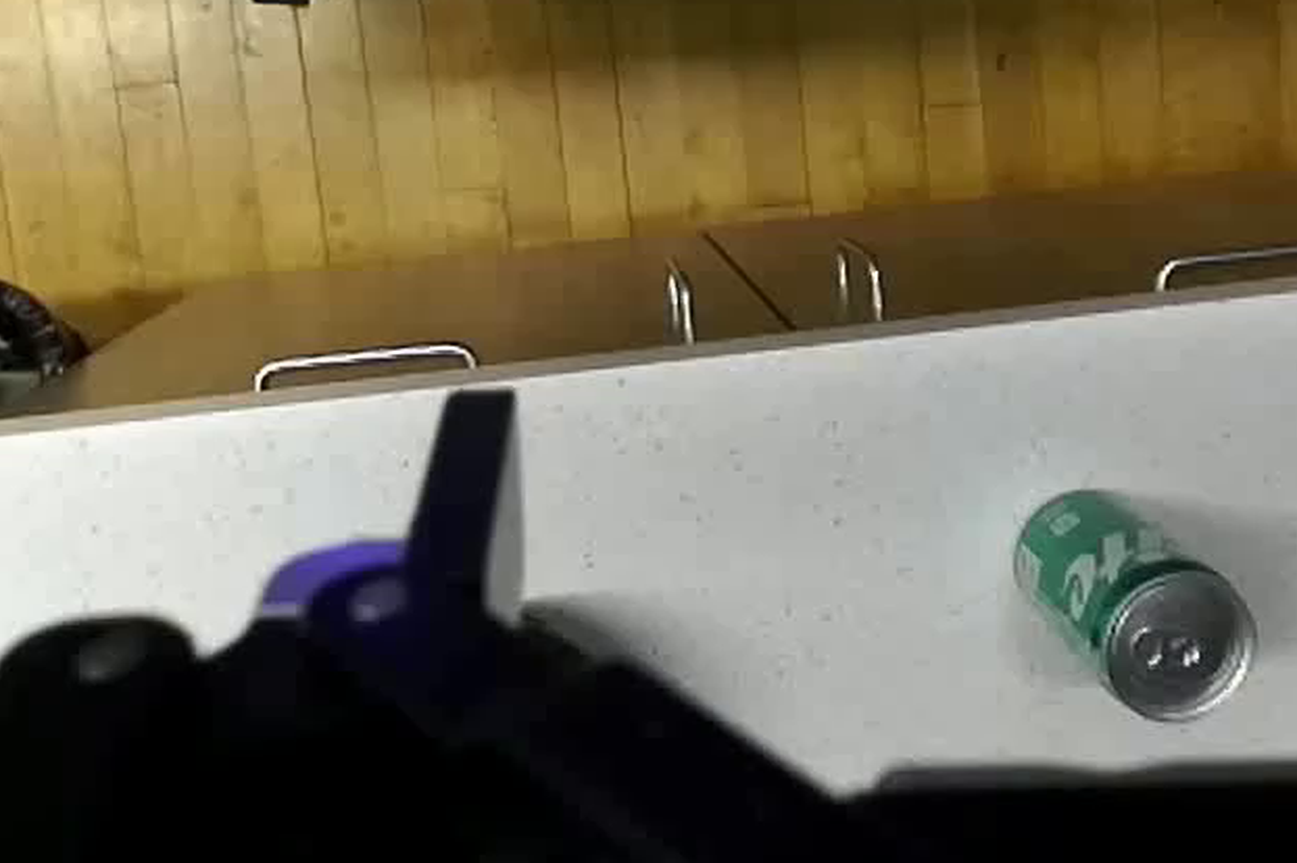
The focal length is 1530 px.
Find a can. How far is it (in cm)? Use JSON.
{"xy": [1112, 601], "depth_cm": 53.6}
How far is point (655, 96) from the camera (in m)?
1.443
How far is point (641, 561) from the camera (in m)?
0.621
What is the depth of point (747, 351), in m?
0.621
